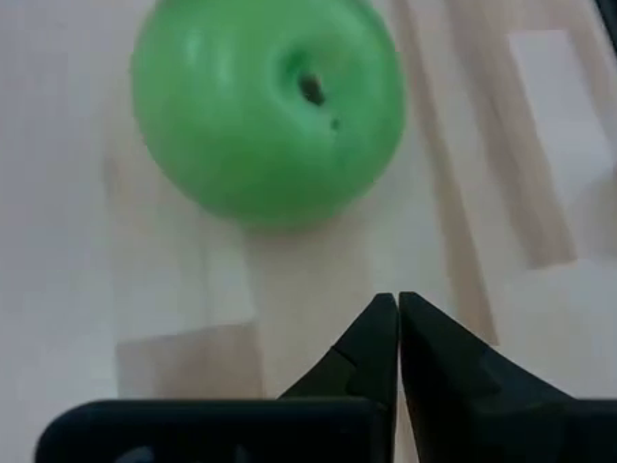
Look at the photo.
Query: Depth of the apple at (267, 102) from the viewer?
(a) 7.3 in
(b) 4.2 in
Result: (b) 4.2 in
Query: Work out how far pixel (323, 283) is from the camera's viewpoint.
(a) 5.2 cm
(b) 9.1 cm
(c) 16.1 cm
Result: (c) 16.1 cm
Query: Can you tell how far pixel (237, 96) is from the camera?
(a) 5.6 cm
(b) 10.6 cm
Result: (b) 10.6 cm
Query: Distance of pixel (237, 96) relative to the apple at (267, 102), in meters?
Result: 0.007 m.
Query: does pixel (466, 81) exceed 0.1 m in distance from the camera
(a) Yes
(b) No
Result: (a) Yes
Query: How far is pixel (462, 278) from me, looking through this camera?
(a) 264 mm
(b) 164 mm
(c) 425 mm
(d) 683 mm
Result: (b) 164 mm
